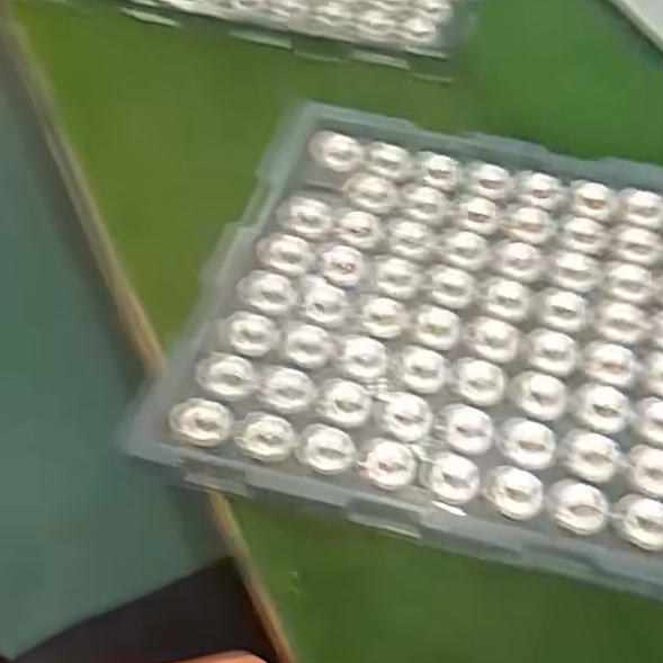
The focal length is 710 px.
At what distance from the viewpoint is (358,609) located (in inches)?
12.13

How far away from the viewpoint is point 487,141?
0.45 metres

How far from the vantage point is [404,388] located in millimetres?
365

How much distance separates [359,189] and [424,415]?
16.0cm

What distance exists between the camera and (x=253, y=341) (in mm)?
399

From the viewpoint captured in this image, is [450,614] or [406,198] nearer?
[450,614]

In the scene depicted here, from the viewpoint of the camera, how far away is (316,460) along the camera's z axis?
349 millimetres

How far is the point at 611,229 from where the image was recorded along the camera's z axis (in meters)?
0.41

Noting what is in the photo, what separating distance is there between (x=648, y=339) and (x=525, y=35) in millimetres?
243

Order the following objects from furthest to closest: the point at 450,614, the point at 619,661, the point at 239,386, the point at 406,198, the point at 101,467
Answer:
the point at 101,467
the point at 406,198
the point at 239,386
the point at 450,614
the point at 619,661

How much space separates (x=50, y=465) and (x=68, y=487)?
0.06 m

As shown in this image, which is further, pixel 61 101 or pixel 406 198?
pixel 61 101

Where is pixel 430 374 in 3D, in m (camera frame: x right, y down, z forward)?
(0.052, 0.024, 0.368)

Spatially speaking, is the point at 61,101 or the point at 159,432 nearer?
the point at 159,432

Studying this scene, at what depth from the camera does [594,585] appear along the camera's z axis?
0.28 meters

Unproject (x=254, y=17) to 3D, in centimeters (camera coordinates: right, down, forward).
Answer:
(-4.2, -20.6, 56.8)

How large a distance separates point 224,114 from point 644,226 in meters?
0.32

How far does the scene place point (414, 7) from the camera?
21.61 inches

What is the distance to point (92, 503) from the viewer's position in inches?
70.06

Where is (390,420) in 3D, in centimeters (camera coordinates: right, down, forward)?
(3.0, 4.6, 35.4)

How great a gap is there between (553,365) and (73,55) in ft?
1.42

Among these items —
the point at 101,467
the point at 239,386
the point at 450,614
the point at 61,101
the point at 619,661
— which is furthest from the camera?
the point at 101,467

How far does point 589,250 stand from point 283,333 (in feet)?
0.58
